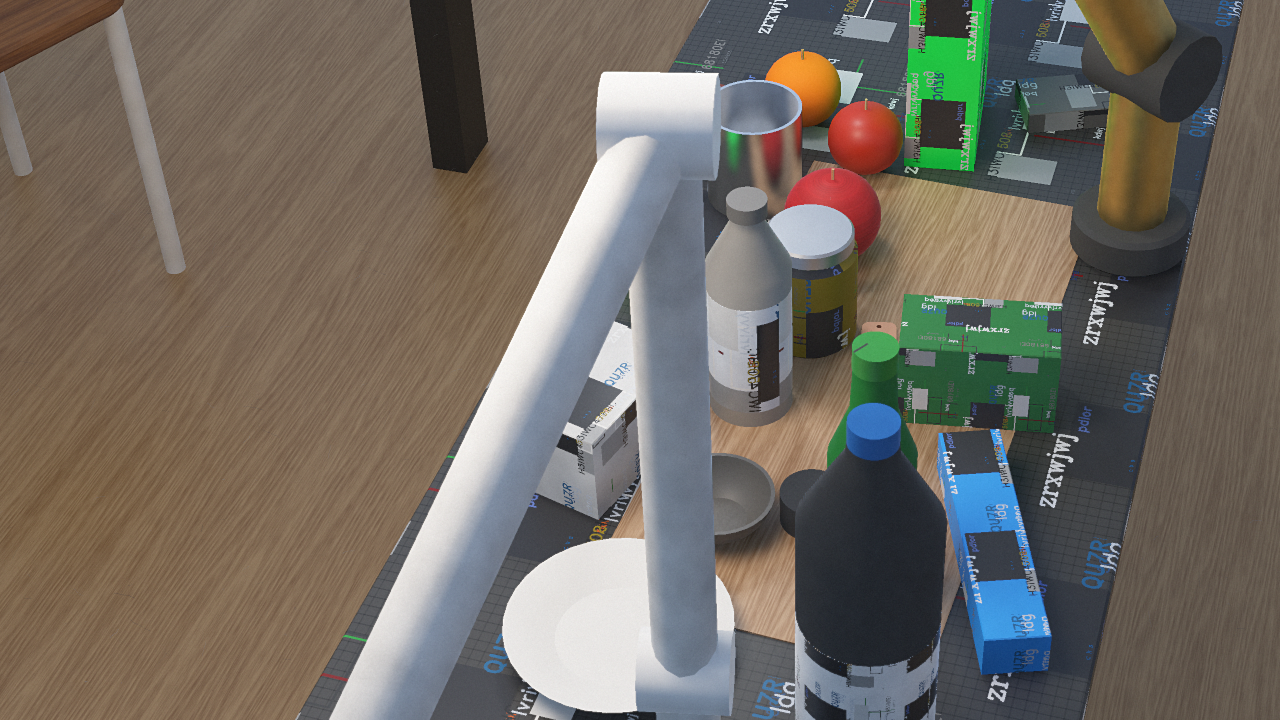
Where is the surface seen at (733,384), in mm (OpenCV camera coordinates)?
(71, 19, 1590)

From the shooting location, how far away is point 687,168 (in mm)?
1017

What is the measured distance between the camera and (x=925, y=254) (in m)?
1.766

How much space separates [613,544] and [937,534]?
1.198 ft

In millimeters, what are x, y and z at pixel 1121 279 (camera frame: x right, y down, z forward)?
(399, -67, 1730)

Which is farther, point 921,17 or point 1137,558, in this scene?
point 1137,558

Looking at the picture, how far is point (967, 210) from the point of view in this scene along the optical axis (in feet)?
5.934

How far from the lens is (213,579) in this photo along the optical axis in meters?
2.528

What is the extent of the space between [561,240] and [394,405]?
177.6 centimetres

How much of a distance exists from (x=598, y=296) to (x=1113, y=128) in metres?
0.812

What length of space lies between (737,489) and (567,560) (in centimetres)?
14.4

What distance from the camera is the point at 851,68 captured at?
1.988 metres

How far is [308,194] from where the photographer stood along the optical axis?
311.7 centimetres

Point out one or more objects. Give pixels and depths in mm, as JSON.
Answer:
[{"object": "plate", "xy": [586, 624], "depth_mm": 1465}, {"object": "bottle", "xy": [749, 316], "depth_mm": 1542}]

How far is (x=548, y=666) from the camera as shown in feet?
4.691

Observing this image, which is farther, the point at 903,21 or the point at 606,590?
the point at 903,21

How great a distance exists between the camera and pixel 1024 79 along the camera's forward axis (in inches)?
75.67

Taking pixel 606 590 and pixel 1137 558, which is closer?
pixel 606 590
